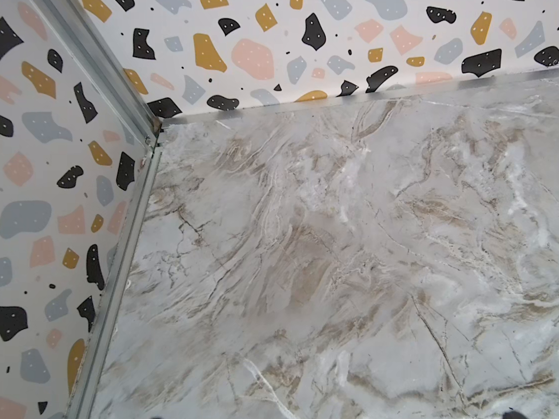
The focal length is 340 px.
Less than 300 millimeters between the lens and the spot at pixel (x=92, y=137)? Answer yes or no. No
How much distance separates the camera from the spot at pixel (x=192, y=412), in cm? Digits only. 32.1
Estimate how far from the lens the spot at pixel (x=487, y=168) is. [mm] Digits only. 381
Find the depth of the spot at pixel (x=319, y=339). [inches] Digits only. 12.8
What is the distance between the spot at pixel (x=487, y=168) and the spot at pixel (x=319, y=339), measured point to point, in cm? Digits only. 27.9
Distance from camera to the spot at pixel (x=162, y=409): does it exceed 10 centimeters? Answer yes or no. Yes
